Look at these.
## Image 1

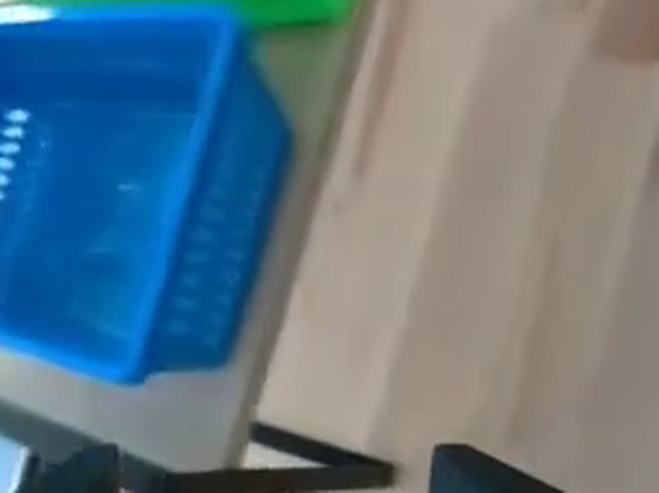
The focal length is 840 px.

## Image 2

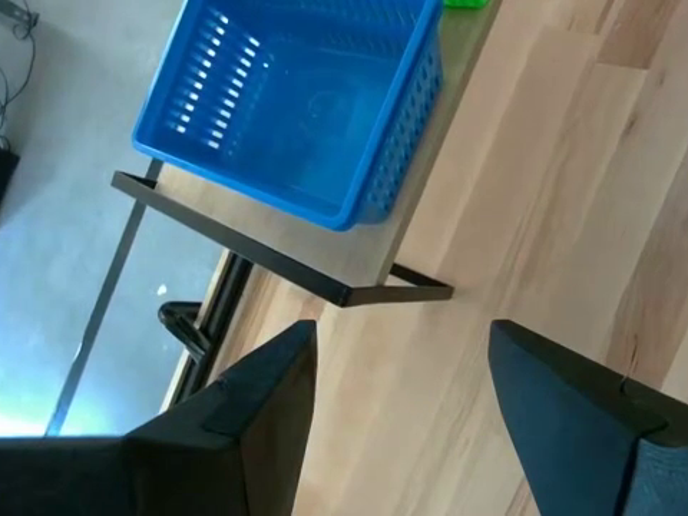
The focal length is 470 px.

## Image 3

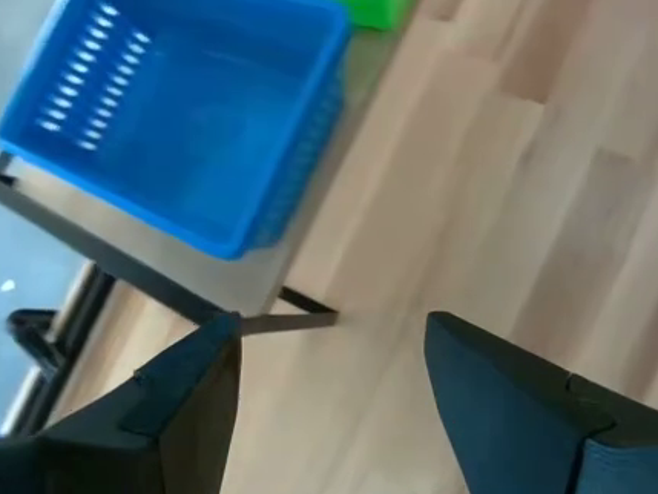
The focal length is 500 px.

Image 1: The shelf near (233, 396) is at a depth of eleven inches.
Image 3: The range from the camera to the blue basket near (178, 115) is eleven inches.
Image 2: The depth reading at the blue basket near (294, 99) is eleven inches.
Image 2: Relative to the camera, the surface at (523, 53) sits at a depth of fifteen inches.
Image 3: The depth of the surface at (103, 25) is ten inches.
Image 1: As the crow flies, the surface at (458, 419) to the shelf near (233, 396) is six inches.
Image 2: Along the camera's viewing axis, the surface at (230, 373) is three inches out.
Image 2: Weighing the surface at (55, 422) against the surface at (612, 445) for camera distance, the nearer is the surface at (612, 445).
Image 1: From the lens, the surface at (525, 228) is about sixteen inches away.
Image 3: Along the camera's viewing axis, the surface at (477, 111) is fifteen inches out.
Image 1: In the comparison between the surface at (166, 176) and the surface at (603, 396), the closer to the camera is the surface at (166, 176).
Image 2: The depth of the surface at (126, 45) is eighty-two inches.
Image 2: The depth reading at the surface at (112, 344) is seventy-two inches.
